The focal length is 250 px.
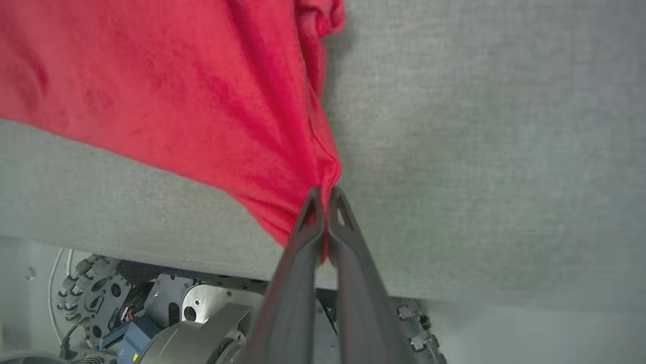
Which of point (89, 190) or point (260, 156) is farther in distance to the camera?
point (89, 190)

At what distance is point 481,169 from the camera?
11.9 cm

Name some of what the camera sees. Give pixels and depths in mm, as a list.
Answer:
- garment (166, 85): 134 mm

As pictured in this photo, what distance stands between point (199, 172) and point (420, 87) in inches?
4.98

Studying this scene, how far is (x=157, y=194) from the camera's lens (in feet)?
0.53

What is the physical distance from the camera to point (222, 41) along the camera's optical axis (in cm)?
11.9

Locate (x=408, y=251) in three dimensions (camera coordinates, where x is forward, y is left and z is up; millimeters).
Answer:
(132, -47, -39)

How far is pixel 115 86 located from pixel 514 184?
220 mm

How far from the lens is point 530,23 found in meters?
0.11

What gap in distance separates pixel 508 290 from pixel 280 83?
6.14 inches

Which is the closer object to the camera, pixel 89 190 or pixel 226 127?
pixel 226 127

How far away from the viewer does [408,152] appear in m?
0.13

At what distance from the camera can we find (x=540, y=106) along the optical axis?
111 millimetres

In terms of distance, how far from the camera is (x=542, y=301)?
0.12 meters

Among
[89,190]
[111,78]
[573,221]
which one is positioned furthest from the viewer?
[89,190]

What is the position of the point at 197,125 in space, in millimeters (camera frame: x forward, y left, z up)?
(135, 69, 29)

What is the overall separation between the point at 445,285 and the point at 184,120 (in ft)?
0.55

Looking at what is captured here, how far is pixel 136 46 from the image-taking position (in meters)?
0.13
